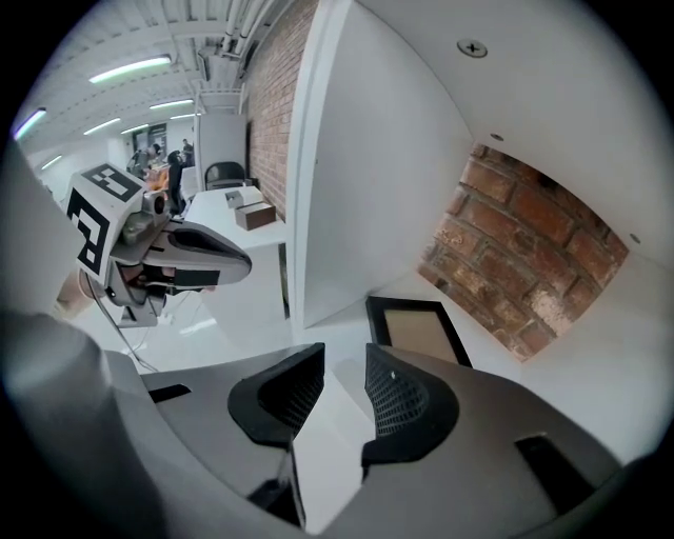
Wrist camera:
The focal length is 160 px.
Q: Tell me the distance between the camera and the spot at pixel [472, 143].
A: It's 0.15 meters away.
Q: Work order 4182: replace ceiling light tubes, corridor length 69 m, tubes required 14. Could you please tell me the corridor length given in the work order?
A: The corridor length given is 69 m.
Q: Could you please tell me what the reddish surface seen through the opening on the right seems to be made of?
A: It seems to be made of bricks joined with mortar.
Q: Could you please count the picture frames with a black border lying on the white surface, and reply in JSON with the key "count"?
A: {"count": 1}
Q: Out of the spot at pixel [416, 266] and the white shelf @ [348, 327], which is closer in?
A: The white shelf @ [348, 327] is nearer.
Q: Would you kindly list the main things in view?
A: In view are a pair of gripper jaws, another gripper with black-and-white markers, a black-edged frame, white panels, a brick wall, a white table with boxes on it, a dark chair and ceiling lights.
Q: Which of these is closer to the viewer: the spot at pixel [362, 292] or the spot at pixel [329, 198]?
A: The spot at pixel [329, 198] is closer to the camera.
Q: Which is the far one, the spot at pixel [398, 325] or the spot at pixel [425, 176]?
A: The spot at pixel [398, 325] is the farther one.
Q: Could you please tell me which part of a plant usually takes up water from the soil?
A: The roots usually take up water from the soil.
